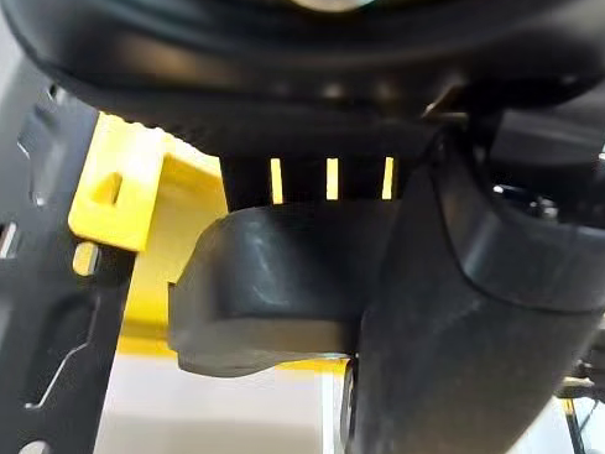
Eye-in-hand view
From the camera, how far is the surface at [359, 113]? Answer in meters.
The range from the camera to the surface at [359, 113] is 0.063 m.
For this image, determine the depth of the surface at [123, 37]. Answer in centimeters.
Along the camera's viewing axis, the surface at [123, 37] is 5.4 cm out.
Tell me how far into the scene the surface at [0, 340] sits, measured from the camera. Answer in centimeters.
The camera is separated from the surface at [0, 340] by 13.3 cm.
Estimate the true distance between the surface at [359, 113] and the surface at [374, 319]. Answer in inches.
Going straight from the surface at [359, 113] to the surface at [374, 319] covers 1.8 in.
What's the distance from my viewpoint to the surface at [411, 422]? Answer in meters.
The surface at [411, 422] appears at a camera distance of 0.079 m.
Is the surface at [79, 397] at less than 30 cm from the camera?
yes
